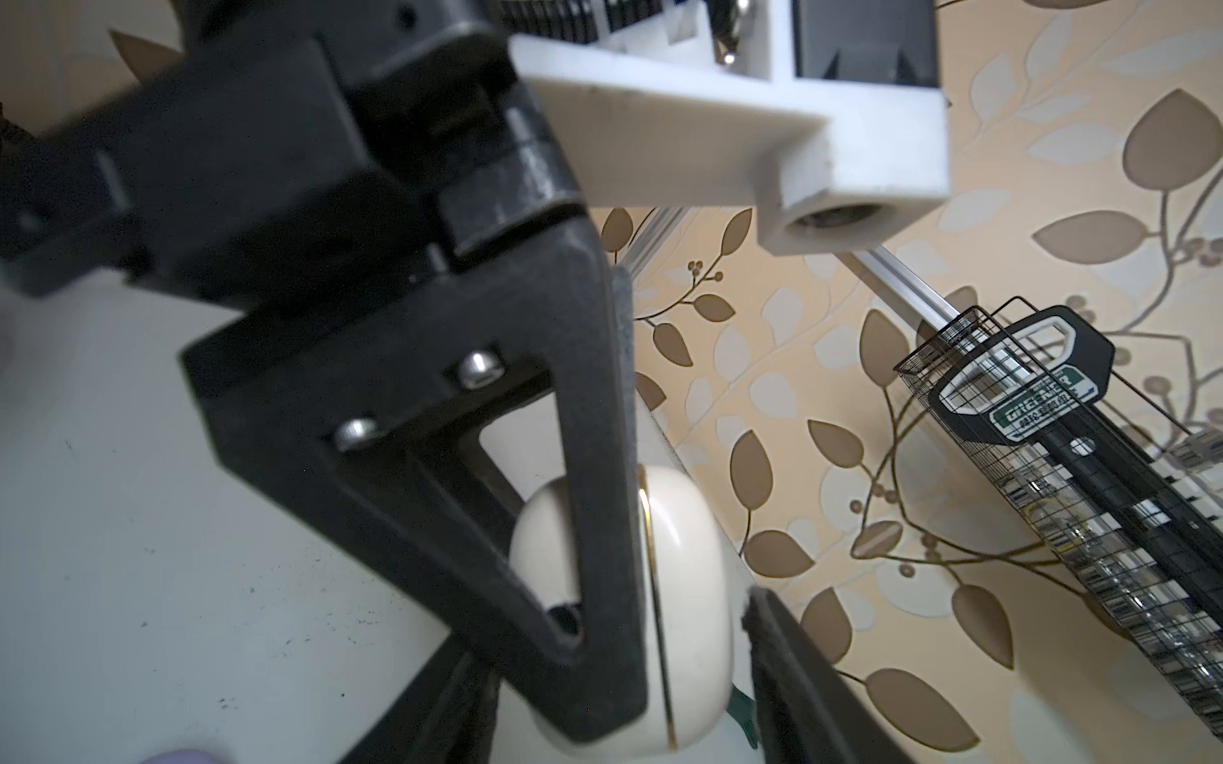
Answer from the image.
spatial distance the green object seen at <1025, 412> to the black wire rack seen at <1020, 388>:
2.1 cm
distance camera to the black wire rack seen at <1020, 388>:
39.0 cm
